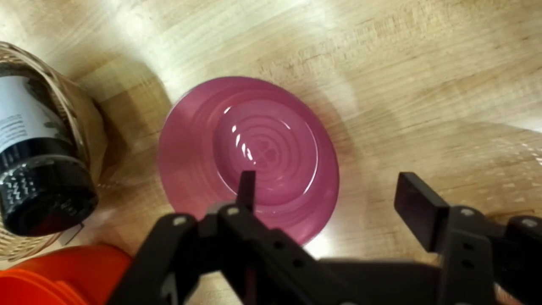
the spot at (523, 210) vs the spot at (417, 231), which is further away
Comparing the spot at (417, 231) and the spot at (523, 210), the more distant object is the spot at (523, 210).

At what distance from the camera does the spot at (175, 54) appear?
By my estimate, the spot at (175, 54) is 243 mm from the camera.

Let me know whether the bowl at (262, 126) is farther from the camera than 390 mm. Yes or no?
no

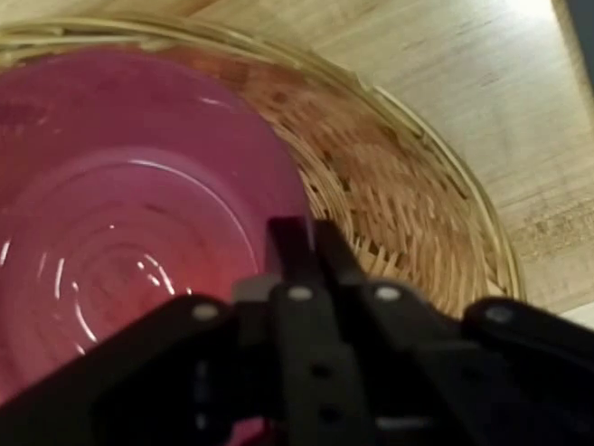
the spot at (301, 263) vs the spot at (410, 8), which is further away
Comparing the spot at (410, 8) and the spot at (301, 263), the more distant object is the spot at (410, 8).

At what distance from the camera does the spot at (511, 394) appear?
By my estimate, the spot at (511, 394) is 98 mm from the camera.

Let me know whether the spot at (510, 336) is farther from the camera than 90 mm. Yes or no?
yes

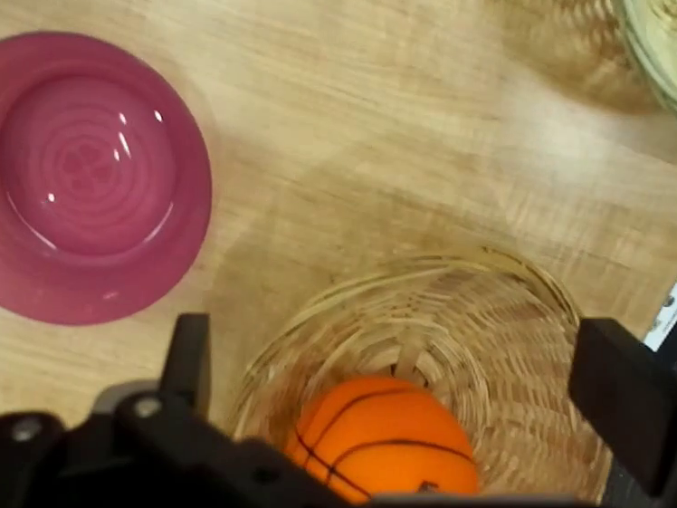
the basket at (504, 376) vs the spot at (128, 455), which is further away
Comparing the spot at (128, 455) and the basket at (504, 376), the more distant object is the basket at (504, 376).

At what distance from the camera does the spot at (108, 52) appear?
By my estimate, the spot at (108, 52) is 289 mm from the camera.

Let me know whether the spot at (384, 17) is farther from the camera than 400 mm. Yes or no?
no

